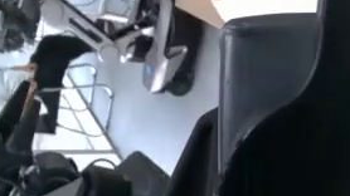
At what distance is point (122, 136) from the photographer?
3.12 meters

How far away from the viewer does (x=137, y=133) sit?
9.480ft

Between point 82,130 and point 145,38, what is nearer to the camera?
point 145,38

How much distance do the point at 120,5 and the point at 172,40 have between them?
1433 mm

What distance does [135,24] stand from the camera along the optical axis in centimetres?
232.5

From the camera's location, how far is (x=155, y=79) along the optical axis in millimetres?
2182

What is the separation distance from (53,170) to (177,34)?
1566mm

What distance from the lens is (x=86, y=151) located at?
3329 mm

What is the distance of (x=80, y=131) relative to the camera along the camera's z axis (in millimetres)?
3590

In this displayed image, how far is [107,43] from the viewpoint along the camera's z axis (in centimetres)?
218.4

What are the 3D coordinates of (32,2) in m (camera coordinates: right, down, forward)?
(-0.586, -0.394, 1.938)

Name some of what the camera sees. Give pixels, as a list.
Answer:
- dark box (266,68)

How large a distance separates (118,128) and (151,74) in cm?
109.6

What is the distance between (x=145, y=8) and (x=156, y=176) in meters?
1.86

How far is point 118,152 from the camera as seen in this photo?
125.21 inches

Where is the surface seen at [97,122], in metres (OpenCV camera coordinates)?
(-0.622, 0.213, 3.607)
